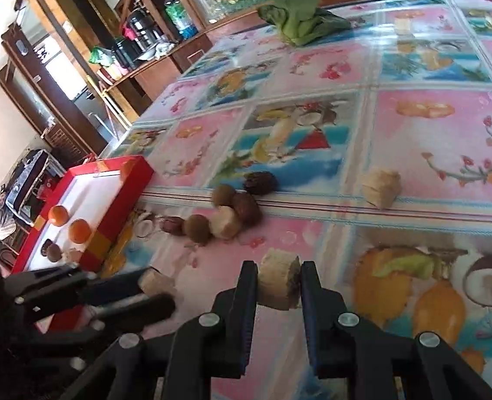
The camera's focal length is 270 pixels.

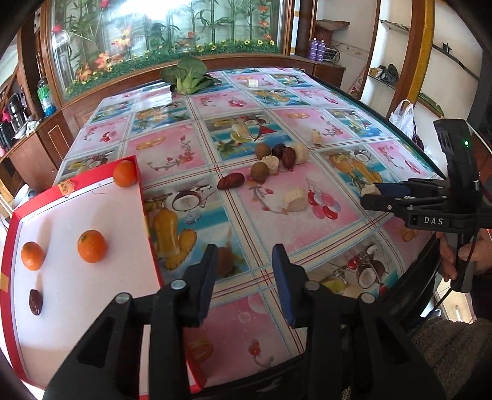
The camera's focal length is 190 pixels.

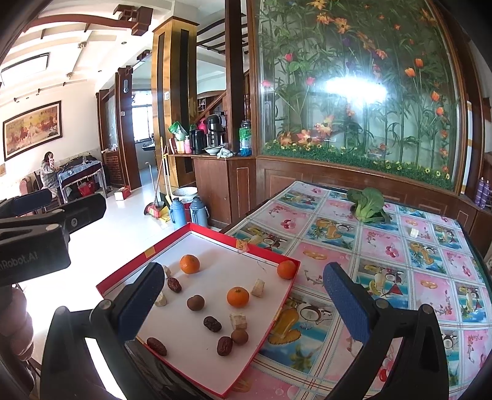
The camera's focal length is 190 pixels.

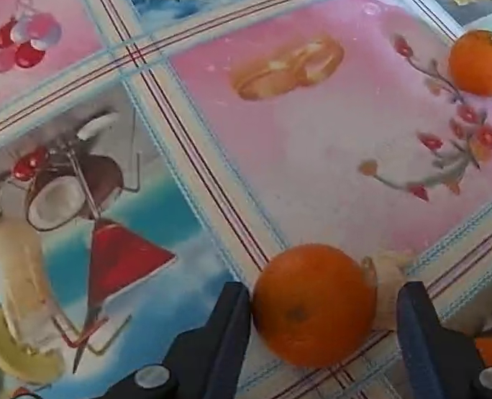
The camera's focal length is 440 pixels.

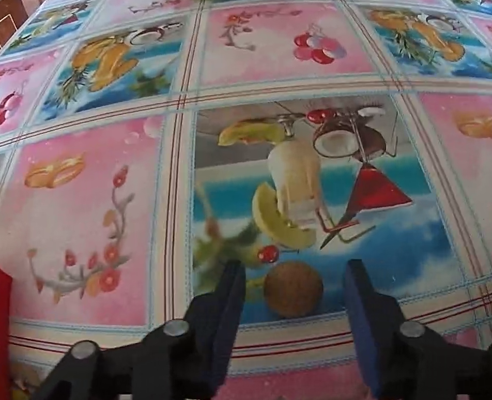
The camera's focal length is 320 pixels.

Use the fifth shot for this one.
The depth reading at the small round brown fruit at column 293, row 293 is 121 millimeters.
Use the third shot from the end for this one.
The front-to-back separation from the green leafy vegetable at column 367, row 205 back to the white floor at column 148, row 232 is 1394 millimeters.
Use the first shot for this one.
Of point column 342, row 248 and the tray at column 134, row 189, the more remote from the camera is the tray at column 134, row 189.
